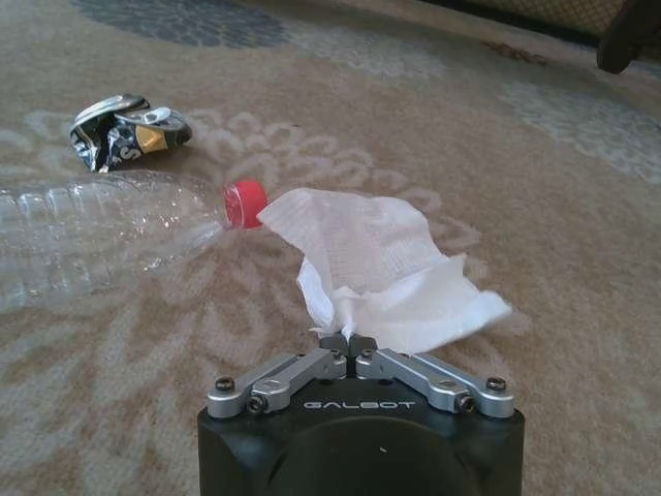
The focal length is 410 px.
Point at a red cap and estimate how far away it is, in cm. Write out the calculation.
Pixel: (246, 202)
Edge pixels: (246, 181), (246, 228)
Apparent size = 228 - 181 = 47 px
True size ≈ 3.1 cm
Depth = focal length · true size / apparent size = 410 · 3.1 / 47 = 27.0 cm
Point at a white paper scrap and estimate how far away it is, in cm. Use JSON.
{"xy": [382, 269], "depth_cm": 25.1}
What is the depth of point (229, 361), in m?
0.21
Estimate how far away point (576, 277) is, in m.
0.34
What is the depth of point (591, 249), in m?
0.38
